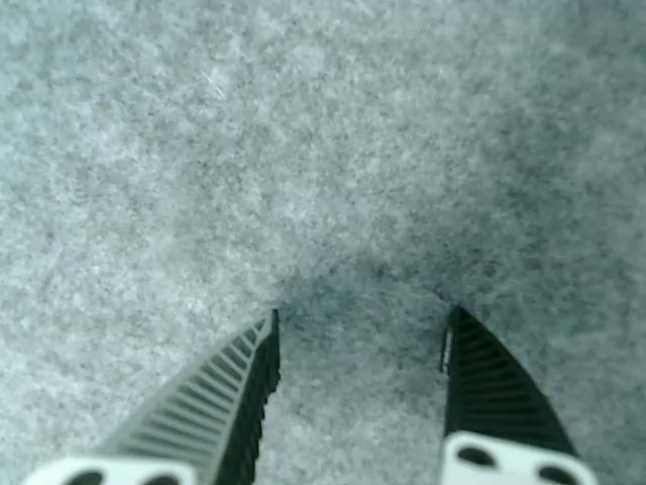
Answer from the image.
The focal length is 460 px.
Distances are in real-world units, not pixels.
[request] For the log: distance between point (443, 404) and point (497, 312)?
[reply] approx 3.0 cm
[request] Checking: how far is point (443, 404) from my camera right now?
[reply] Point (443, 404) sits about 12.7 cm away.
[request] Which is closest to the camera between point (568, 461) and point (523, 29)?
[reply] Point (568, 461) is in front.
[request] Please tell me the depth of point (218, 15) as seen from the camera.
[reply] Roughly 10.5 cm.
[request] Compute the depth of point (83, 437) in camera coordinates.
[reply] Around 13.7 cm.
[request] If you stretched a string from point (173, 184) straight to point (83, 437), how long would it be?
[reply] It's about 8.3 cm.
